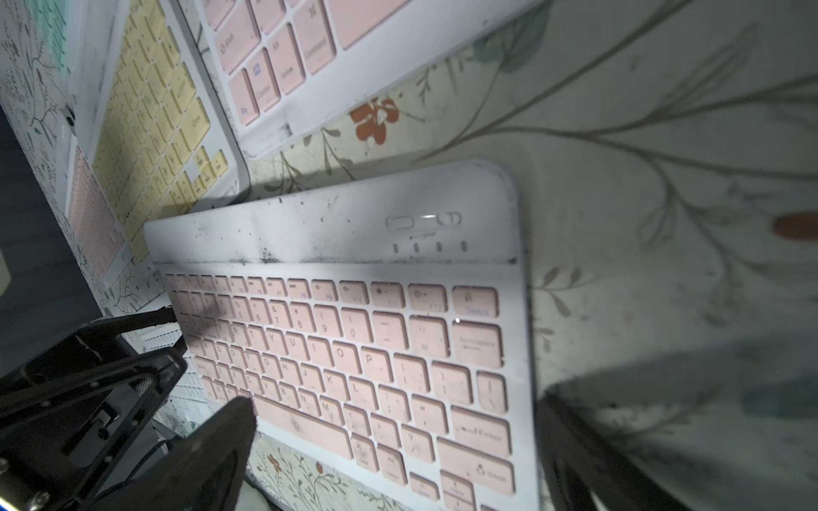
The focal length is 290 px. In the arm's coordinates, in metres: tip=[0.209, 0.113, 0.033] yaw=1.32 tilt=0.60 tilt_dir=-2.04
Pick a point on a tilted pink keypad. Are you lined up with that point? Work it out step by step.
Tilted pink keypad: pixel (353, 354)
Going straight down, the gripper lands at: (420, 386)
Gap right in the image ≈ -0.029 m
Gap up in the image ≈ 0.002 m
Image right, in the arm's axes = (cos(yaw), sin(yaw)) = (cos(1.32), sin(1.32)) = (0.248, 0.969)
Image up, in the arm's axes = (-sin(yaw), cos(yaw)) = (-0.969, 0.248)
Move = gap right × image right + gap up × image up = -0.029 × (0.248, 0.969) + 0.002 × (-0.969, 0.248) = (-0.009, -0.028) m
Target = tip + move = (0.209, 0.113) + (-0.009, -0.028) = (0.200, 0.085) m
Distance to move = √((-0.009)² + (-0.028)²) = 0.029 m
Lined up (within 0.02 m)? 0.029 ≥ 0.02, so no
